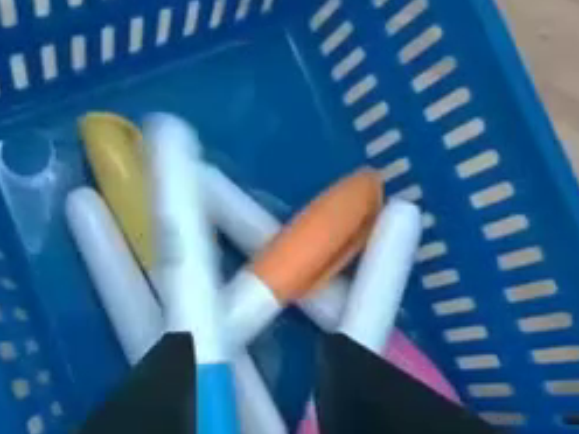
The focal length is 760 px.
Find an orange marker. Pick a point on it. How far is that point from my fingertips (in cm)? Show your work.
Where the fingertips would meet: at (257, 359), depth ≈ 10.9 cm
Orange marker: at (307, 255), depth ≈ 16.3 cm
Ahead = object depth − fingertip depth = 16.3 − 10.9 = 5.4 cm
Right of the fingertips ≈ 1.6 cm
Down from the fingertips ≈ -1.3 cm
Total distance = √(ahead² + right² + down²) = √(5.4² + 1.6² + (-1.3)²) = 5.8 cm
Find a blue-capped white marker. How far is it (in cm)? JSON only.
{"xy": [187, 274], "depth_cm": 15.2}
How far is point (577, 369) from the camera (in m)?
0.15
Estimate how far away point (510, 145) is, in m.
0.15
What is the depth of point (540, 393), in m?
0.17
